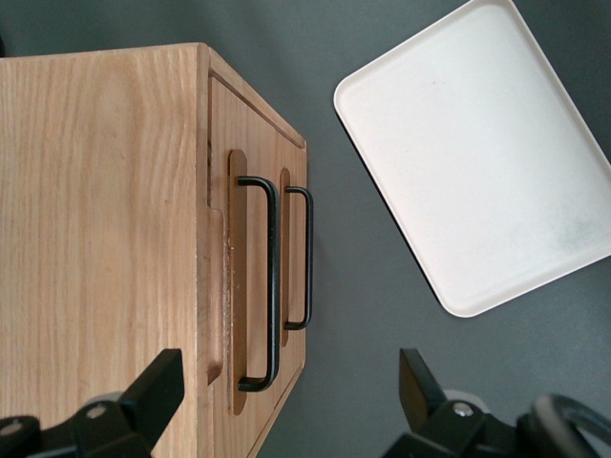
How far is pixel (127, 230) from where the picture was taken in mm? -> 239 millimeters
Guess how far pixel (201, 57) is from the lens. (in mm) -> 231 millimeters
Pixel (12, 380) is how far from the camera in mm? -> 262 millimeters
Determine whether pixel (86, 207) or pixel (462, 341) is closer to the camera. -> Pixel (86, 207)
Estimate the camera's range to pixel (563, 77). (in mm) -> 474 millimeters
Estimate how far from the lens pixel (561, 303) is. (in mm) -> 486 millimeters
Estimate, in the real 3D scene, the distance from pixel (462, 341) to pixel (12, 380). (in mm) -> 500 millimeters
